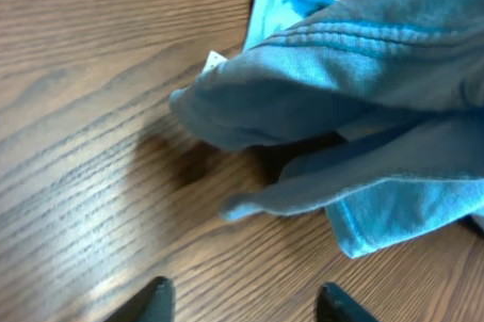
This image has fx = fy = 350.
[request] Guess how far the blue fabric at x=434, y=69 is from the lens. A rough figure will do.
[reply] 0.09 m
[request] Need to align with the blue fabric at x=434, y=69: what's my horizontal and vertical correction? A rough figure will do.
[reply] right by 0.05 m / up by 0.06 m
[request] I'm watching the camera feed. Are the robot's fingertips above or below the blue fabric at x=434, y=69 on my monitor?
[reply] below
